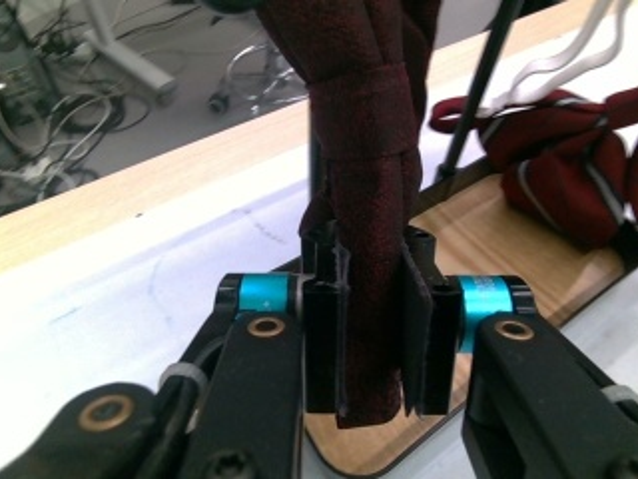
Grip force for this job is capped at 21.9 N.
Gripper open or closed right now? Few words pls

Mostly closed, around something

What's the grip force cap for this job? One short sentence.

The grip force cap is 21.9 N.

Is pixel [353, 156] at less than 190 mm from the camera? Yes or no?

yes

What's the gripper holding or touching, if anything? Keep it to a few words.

A dark red piece of fabric

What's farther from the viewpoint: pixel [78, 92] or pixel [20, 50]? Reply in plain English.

When pixel [78, 92] and pixel [20, 50] are compared by camera distance, the farther is pixel [78, 92].

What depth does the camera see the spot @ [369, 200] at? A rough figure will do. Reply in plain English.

The depth of the spot @ [369, 200] is 80 mm.

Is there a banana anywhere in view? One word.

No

